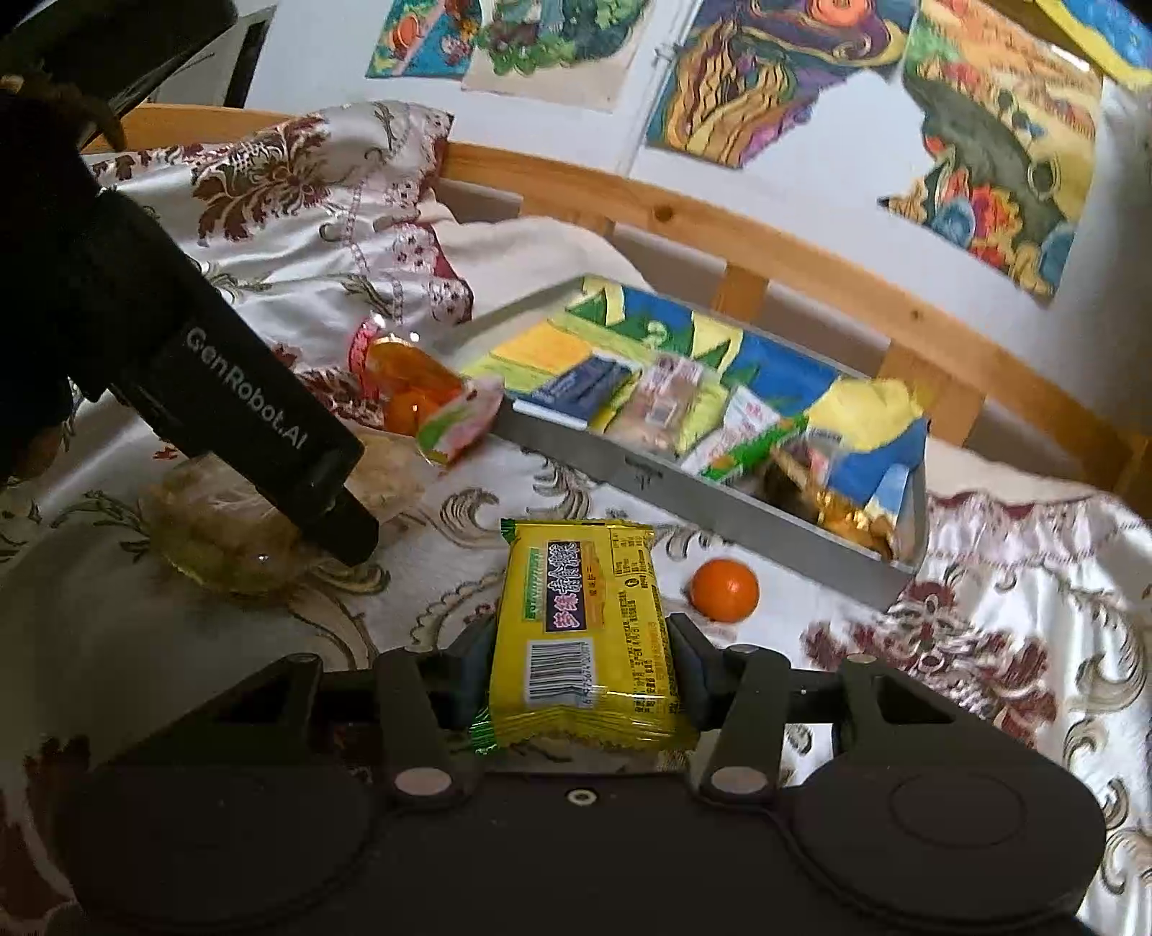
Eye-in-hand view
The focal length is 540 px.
How wide should I open the fingers to get around the yellow wrapped snack bar at (584, 634) (mm)?

42 millimeters.

